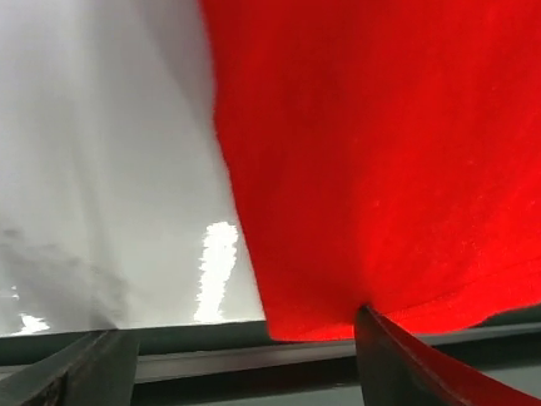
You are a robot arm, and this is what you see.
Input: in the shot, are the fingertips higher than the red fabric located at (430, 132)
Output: No.
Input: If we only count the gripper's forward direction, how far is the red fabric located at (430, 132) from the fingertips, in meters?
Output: Around 0.007 m.
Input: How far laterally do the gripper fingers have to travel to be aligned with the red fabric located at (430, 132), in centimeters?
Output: Right: 4.0 cm.
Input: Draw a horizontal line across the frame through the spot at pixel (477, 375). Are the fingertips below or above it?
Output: Above.
